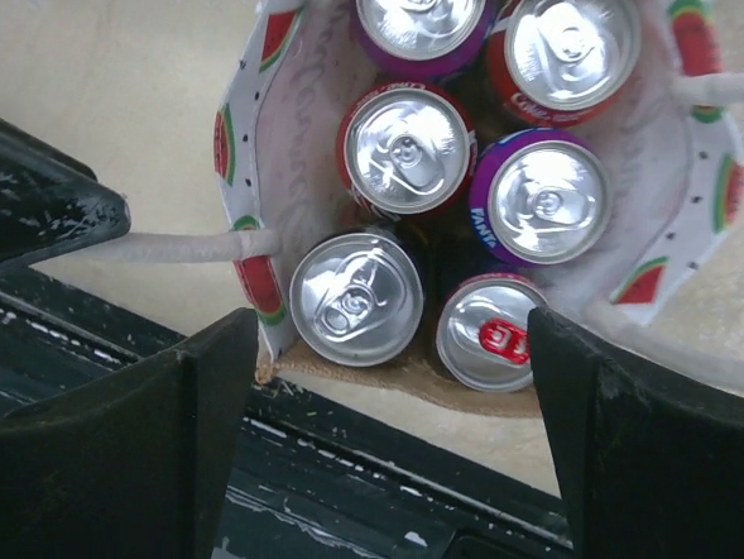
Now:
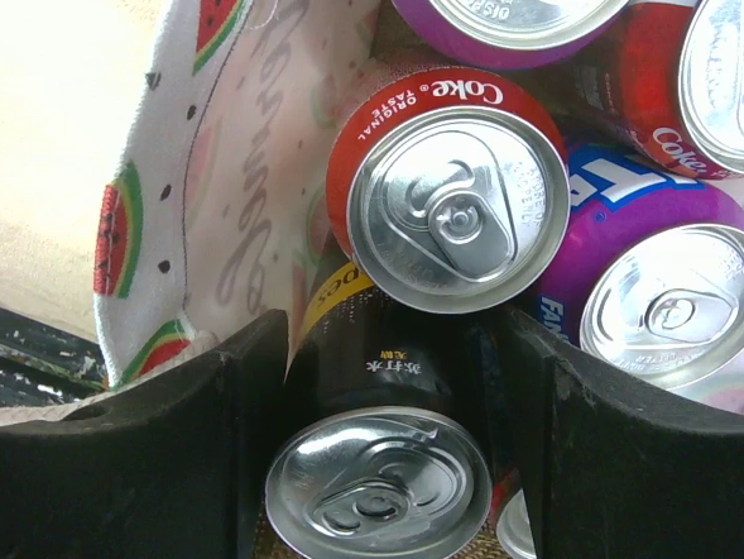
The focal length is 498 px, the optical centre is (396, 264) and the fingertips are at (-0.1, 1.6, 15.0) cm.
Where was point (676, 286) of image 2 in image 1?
[545, 184]
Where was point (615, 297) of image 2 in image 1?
[511, 197]
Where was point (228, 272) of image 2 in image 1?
[283, 217]
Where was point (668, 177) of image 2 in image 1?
[534, 127]
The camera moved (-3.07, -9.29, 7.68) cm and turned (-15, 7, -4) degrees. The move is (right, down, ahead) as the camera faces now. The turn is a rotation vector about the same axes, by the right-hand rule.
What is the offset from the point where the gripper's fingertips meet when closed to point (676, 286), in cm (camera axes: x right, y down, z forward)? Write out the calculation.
In image 1: (545, 184)
Lens distortion: small
Corrected for the turn = (545, 184) rotated by (15, -7, 4) degrees = (499, 55)
Shift in y = 55 - 286 = -231 px
Pixels from centre = 55 - 264 = -209 px
Depth = (focal length · move down - pixels from centre · move ahead) / shift = (498 · (-9.29) - (-209) · 7.68) / (-231) = (-4626.42 - (-1605.12)) / (-231) = -3021.3 / (-231) = 13.1 cm
Right of the camera = (x - centre x) · depth / focal length = (676 - 396) · 13.1 / 498 = 7.4 cm
Down from the camera = (y - centre y) · depth / focal length = (286 - 264) · 13.1 / 498 = 0.6 cm
From the fingertips = (right, down, depth) - fingertips = (7.4, 0.6, 13.1) - (-0.1, 1.6, 15.0) = (7.5, -1.0, -1.9) cm
Between the fingers? no
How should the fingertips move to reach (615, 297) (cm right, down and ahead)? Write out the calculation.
In image 1: (511, 197)
Lens distortion: small
Corrected for the turn = (511, 197) rotated by (15, -7, 4) degrees = (463, 66)
Shift in y = 66 - 297 = -231 px
Pixels from centre = 66 - 264 = -198 px
Depth = (focal length · move down - pixels from centre · move ahead) / shift = (498 · (-9.29) - (-198) · 7.68) / (-231) = (-4626.42 - (-1520.64)) / (-231) = -3105.78 / (-231) = 13.4 cm
Right of the camera = (x - centre x) · depth / focal length = (615 - 396) · 13.4 / 498 = 5.9 cm
Down from the camera = (y - centre y) · depth / focal length = (297 - 264) · 13.4 / 498 = 0.9 cm
From the fingertips = (right, down, depth) - fingertips = (5.9, 0.9, 13.4) - (-0.1, 1.6, 15.0) = (6.0, -0.7, -1.6) cm
Between the fingers? no
